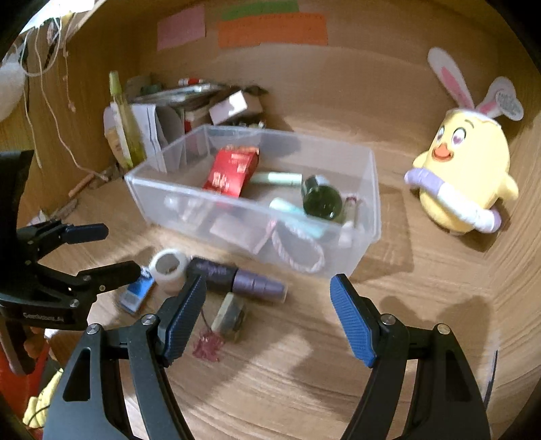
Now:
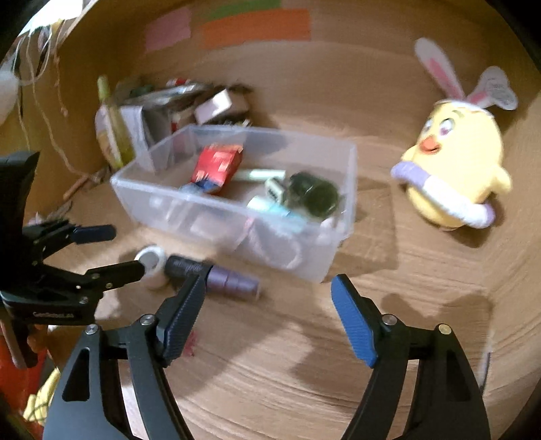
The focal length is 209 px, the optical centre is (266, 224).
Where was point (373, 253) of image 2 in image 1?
[390, 256]
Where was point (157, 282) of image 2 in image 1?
[177, 285]
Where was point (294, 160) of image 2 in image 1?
[311, 164]
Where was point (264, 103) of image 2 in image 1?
[279, 105]
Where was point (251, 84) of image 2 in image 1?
[266, 86]
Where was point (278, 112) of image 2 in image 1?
[293, 115]
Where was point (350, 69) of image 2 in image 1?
[366, 75]
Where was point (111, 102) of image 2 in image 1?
[122, 99]
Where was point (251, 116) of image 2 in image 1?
[265, 119]
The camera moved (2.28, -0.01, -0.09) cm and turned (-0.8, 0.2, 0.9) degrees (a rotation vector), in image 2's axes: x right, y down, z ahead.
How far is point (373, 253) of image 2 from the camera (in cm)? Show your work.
In image 1: (390, 256)
Lens distortion: too large to triangulate
Depth by eye ≈ 20.6 cm
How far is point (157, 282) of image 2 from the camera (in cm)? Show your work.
In image 1: (177, 285)
Lens distortion: too large to triangulate
Depth by eye ≈ 17.4 cm
